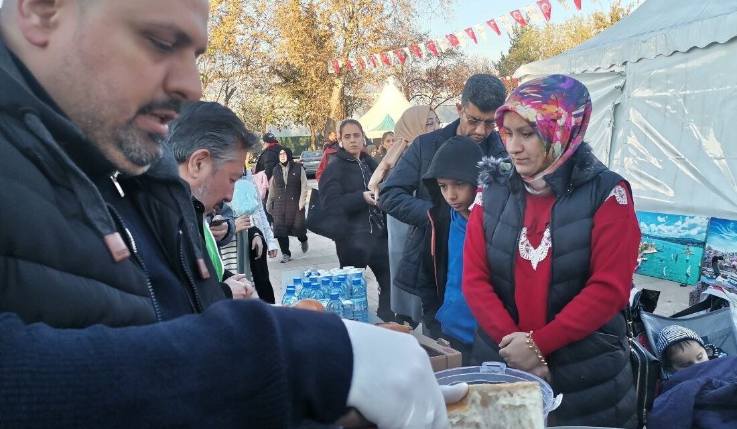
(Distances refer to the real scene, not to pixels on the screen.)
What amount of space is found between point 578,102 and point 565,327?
948 millimetres

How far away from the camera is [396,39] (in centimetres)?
2597

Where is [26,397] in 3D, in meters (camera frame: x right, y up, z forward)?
(-0.31, -0.17, 0.48)

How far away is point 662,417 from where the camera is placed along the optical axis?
8.07ft

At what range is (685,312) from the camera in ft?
12.4

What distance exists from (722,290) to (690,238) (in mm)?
2560

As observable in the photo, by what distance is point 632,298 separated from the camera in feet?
11.7

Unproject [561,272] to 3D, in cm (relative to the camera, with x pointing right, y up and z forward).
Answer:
(75, -23, 209)

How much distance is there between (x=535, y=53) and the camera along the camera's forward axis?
45594 mm

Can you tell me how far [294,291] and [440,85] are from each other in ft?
101

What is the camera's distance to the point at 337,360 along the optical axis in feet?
1.87

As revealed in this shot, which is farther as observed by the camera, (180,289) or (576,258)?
(576,258)

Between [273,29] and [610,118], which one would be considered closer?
[610,118]

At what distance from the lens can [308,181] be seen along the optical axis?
832 inches

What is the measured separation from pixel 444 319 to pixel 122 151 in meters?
2.22

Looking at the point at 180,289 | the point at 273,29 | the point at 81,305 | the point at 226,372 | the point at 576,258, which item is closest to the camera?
the point at 226,372

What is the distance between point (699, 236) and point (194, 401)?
6.75m

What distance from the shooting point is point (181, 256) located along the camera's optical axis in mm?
984

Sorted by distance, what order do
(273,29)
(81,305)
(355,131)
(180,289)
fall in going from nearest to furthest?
(81,305) → (180,289) → (355,131) → (273,29)

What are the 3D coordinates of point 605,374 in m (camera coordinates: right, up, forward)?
(0.91, -0.62, 2.05)

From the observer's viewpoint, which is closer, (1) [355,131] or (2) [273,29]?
(1) [355,131]

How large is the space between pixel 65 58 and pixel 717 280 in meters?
4.87

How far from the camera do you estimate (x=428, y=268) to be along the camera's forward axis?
3248mm
